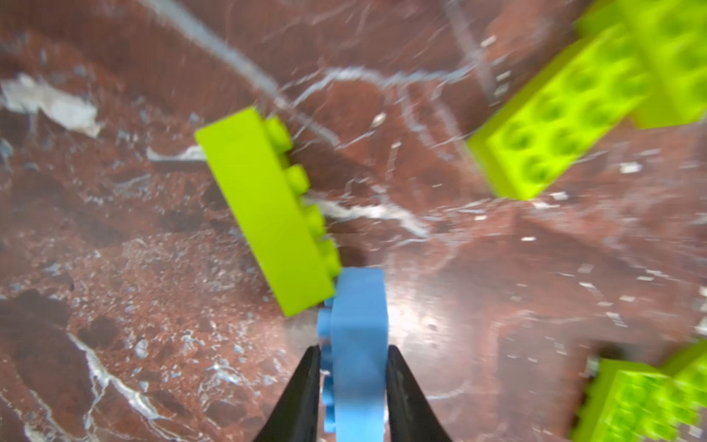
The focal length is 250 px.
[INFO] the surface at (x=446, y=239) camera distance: 12.6 cm
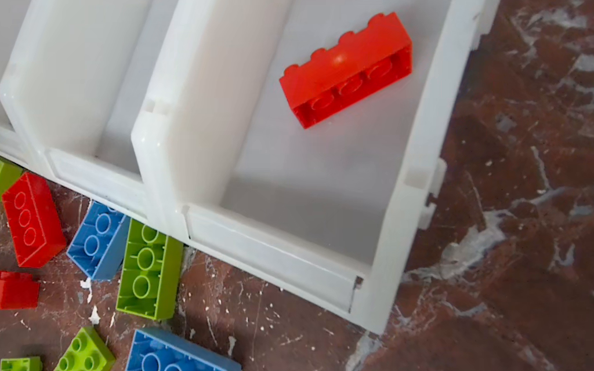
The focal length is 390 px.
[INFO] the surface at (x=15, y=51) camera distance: 22.1 cm
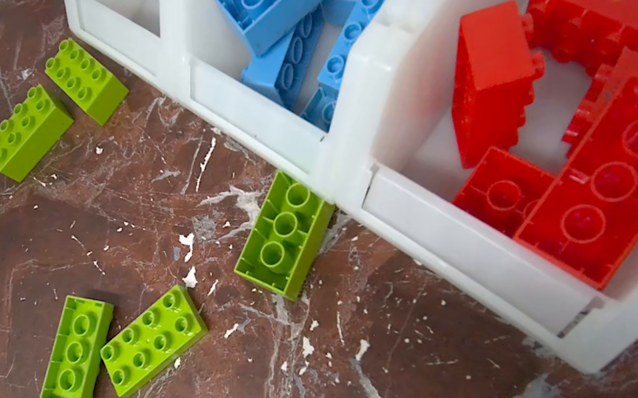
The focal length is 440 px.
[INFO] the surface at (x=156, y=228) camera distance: 27.4 cm
